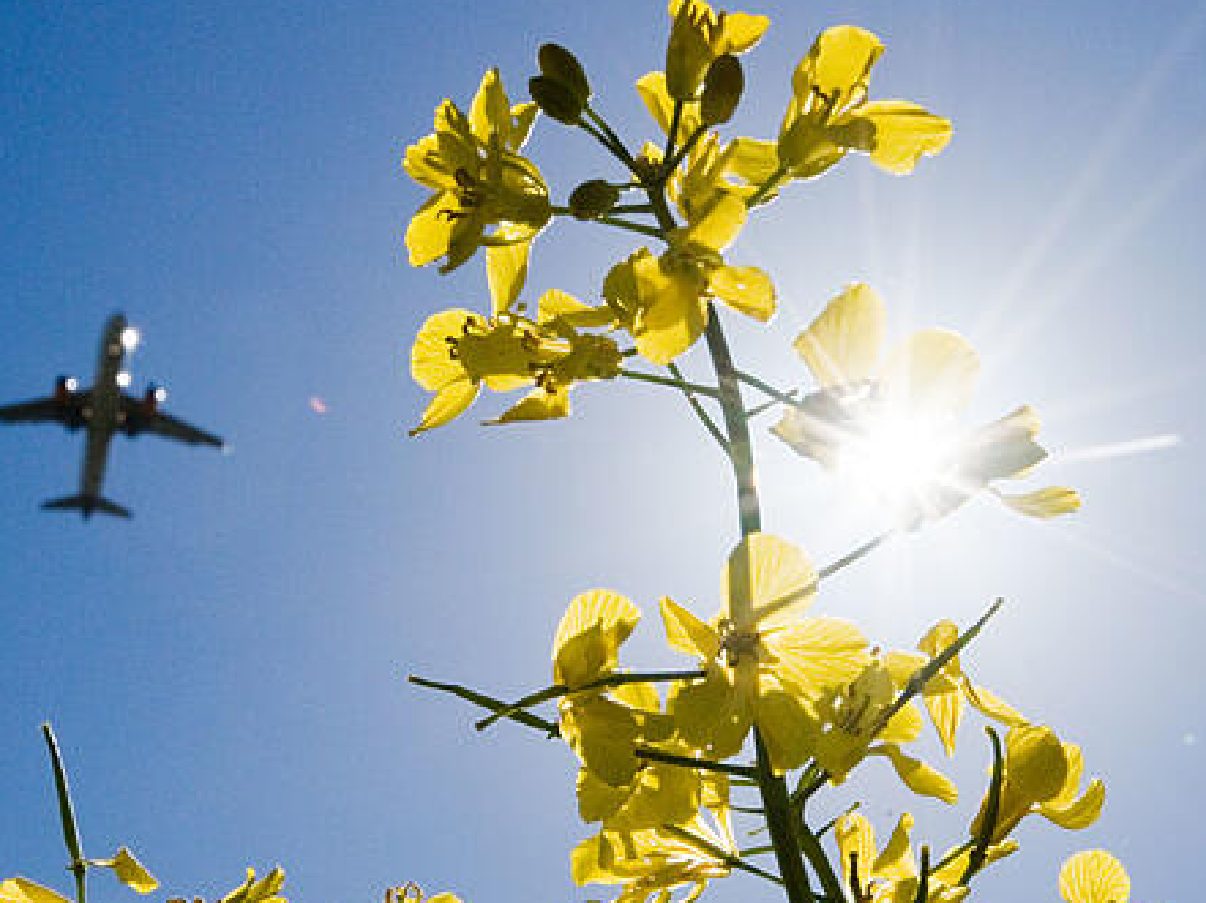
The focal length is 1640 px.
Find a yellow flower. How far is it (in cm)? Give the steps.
Position in the image: (907, 416)
Edge pixels: (798, 342), (1060, 514)
Apparent size = sqrt((1060 - 798)**2 + (514 - 342)**2) = 313 px
Physical size ~ 2.6 cm
Depth = focal length * physical size / apparent size = 1640 * 2.6 / 313 = 13.6 cm
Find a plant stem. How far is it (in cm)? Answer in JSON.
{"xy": [762, 767], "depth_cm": 13.2}
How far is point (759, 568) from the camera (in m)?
0.131
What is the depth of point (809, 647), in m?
0.135
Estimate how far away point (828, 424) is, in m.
0.133
